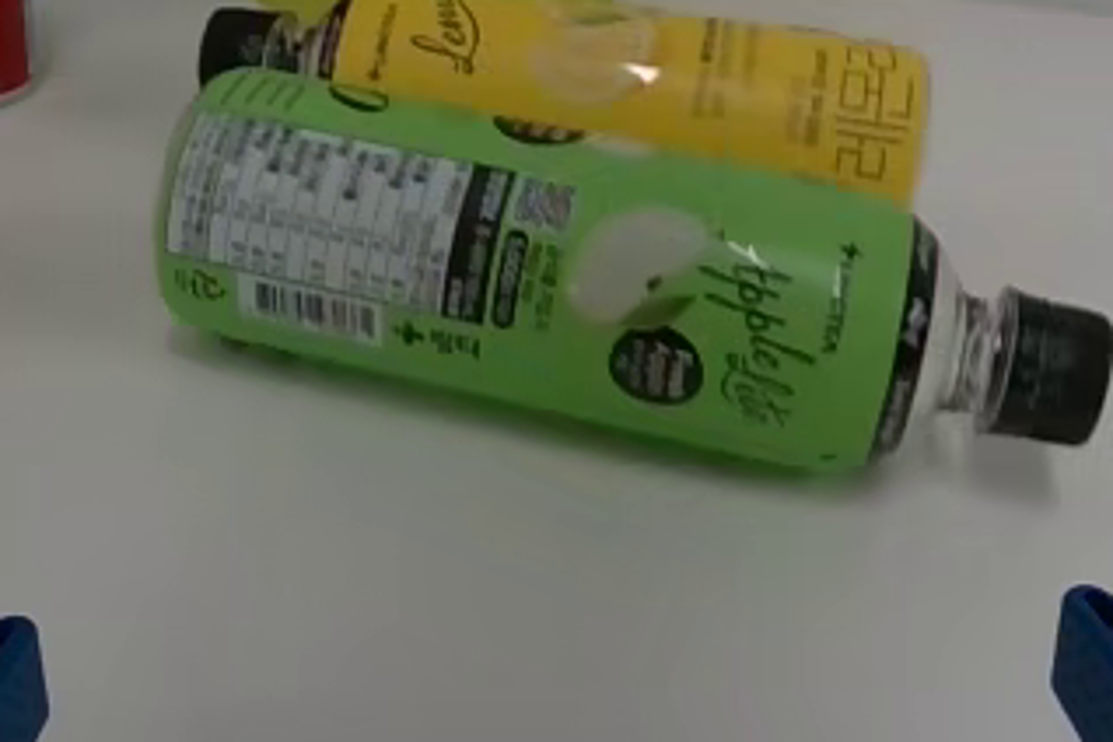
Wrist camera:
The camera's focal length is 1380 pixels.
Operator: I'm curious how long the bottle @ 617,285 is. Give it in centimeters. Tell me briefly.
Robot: Around 20.3 cm long.
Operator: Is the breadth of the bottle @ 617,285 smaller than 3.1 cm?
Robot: no
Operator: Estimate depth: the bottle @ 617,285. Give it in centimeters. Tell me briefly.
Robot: Roughly 28.0 cm.
